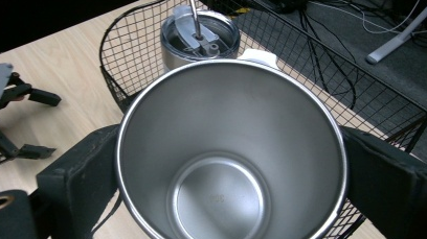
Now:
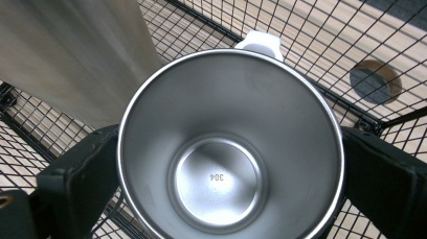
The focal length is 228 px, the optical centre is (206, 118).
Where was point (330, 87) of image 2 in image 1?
hidden
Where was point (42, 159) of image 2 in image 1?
hidden
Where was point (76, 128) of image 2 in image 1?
hidden
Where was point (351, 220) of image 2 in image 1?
hidden
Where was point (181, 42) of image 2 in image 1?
hidden
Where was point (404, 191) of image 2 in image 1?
on the gripper
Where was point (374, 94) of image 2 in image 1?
hidden
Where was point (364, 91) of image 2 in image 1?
hidden
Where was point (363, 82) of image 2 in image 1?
hidden
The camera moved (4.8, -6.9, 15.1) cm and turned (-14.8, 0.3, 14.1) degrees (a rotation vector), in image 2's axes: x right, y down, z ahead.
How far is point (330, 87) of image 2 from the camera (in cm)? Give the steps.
Same point in image 1: hidden, so can't triangulate
Depth by eye: about 22.3 cm
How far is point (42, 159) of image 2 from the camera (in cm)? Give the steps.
Same point in image 1: hidden, so can't triangulate
Depth by eye: about 21.0 cm
